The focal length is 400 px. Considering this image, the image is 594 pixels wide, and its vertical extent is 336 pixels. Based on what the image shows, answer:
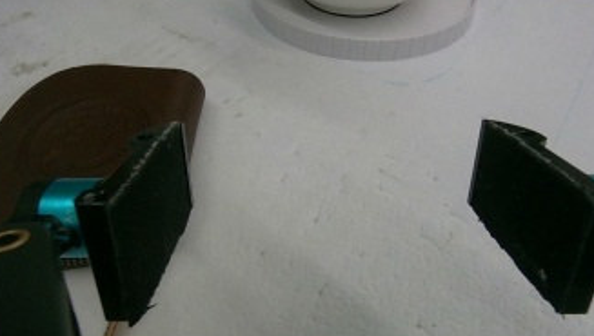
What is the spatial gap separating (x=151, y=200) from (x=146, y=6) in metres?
0.265

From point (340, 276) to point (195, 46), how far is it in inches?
7.33

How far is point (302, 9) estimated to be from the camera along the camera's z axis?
0.268 m

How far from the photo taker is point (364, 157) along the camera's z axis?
201 mm

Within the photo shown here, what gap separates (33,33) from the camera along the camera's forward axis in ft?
0.914

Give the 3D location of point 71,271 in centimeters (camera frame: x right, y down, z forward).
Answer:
(-9.1, 4.2, 15.8)

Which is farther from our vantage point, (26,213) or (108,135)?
(108,135)

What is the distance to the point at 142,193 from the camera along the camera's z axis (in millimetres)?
85

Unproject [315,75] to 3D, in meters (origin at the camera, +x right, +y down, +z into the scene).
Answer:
(0.011, -0.058, 0.245)

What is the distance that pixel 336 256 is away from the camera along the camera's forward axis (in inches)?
6.47

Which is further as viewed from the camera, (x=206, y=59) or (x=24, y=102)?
(x=206, y=59)

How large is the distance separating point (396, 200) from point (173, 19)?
213mm

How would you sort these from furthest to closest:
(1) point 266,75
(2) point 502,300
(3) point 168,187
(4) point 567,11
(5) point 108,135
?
(4) point 567,11, (1) point 266,75, (5) point 108,135, (2) point 502,300, (3) point 168,187

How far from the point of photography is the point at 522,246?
91mm

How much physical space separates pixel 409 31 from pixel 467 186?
11.5cm

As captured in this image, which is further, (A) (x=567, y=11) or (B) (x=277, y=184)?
(A) (x=567, y=11)

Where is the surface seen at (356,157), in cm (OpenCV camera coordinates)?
(3.0, -0.6, 20.1)

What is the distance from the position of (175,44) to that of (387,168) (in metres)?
0.168

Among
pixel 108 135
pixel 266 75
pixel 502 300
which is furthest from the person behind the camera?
pixel 266 75

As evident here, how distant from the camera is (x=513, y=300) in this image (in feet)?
0.497

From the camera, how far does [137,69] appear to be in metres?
0.203

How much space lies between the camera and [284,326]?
0.146 m

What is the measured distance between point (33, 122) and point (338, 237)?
0.148 m
